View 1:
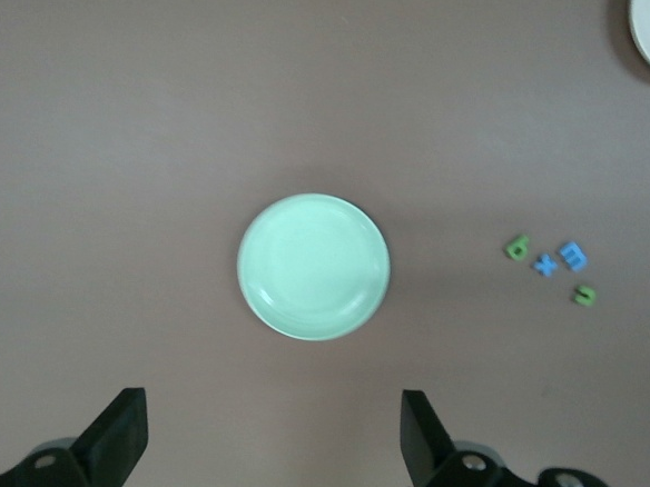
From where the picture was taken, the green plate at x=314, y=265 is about 59.7 cm away.
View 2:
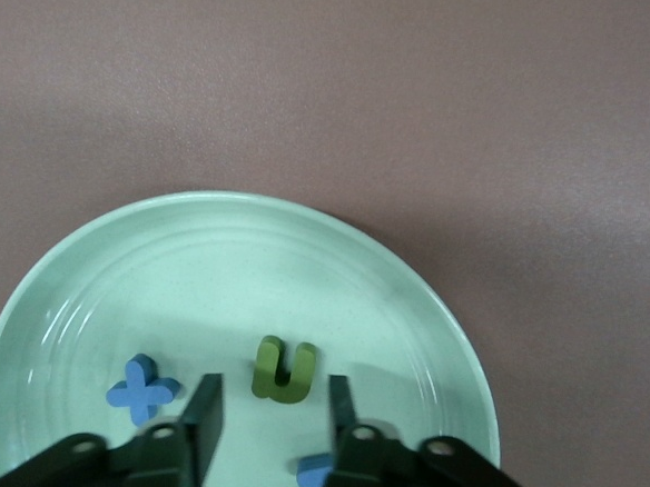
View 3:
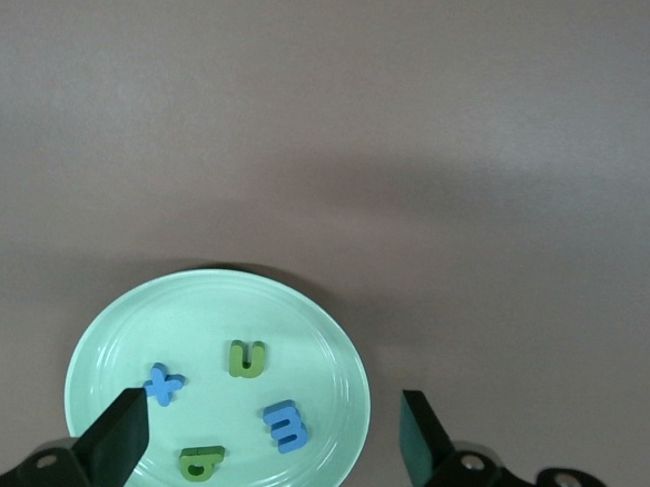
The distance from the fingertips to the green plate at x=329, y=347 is 13.1 cm.
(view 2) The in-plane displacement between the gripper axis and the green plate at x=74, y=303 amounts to 8.1 cm to the left and 4.0 cm up.
